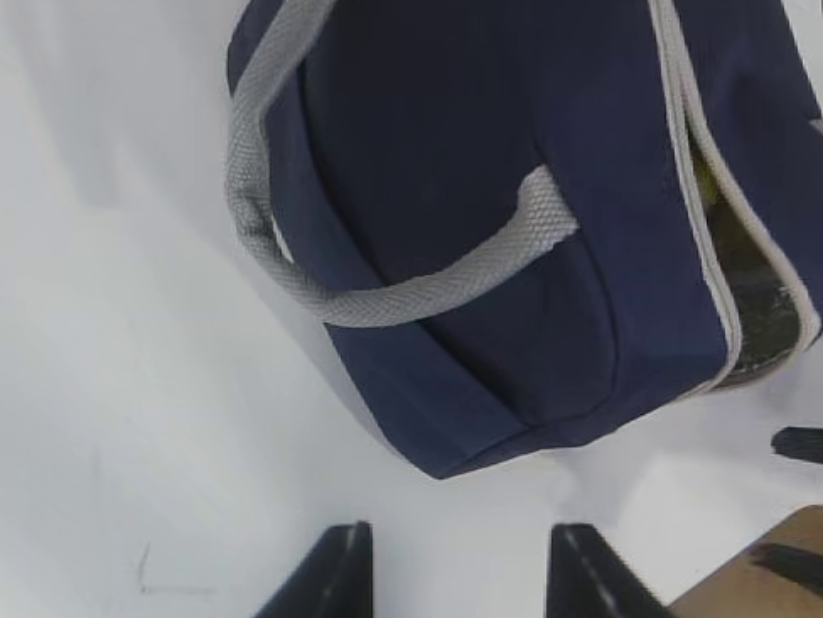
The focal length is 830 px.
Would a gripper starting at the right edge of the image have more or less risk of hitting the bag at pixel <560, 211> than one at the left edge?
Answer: More.
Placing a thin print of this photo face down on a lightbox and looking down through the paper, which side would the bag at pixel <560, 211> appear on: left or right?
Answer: Left.
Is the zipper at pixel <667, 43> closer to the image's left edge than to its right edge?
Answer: No.
